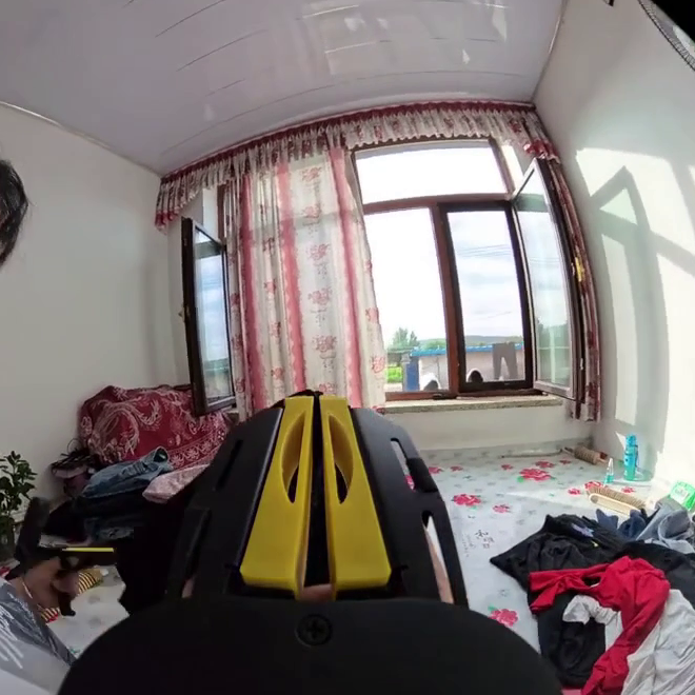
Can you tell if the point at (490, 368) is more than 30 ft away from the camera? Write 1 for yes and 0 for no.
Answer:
0
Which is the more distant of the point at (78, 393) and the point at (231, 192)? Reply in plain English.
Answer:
Of the point at (78, 393) and the point at (231, 192), the one with the larger depth is the point at (231, 192).
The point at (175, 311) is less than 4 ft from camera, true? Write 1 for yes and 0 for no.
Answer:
0
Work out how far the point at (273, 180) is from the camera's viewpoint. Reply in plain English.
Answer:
Along the camera's viewing axis, the point at (273, 180) is 8.9 ft out.
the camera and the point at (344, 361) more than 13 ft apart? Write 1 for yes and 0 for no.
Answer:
0
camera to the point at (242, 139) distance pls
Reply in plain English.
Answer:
Along the camera's viewing axis, the point at (242, 139) is 8.4 ft out.
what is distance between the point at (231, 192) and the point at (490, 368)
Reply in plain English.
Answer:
The distance of the point at (231, 192) from the point at (490, 368) is about 10.9 ft.
